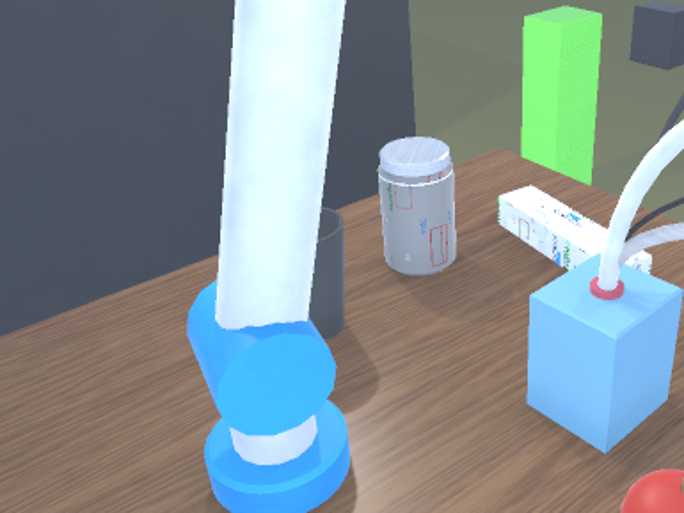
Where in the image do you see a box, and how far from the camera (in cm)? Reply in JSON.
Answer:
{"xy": [556, 229], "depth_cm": 77.6}

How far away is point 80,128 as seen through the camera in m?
0.965

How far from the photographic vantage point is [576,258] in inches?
29.66

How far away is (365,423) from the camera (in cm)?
62.0

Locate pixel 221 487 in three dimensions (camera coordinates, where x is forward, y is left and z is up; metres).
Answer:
(0.547, 0.082, -0.161)

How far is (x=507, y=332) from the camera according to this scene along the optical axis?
0.699 meters

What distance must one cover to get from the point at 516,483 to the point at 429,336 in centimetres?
19.0

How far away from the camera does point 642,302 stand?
532 mm

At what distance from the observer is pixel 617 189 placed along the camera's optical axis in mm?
2508

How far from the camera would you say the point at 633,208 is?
0.489m

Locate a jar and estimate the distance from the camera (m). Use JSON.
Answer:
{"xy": [418, 205], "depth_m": 0.747}

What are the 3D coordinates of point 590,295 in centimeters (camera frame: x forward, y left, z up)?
(54.6, -18.4, -2.9)

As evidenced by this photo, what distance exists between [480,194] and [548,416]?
1.324ft

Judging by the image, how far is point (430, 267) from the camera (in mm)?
785
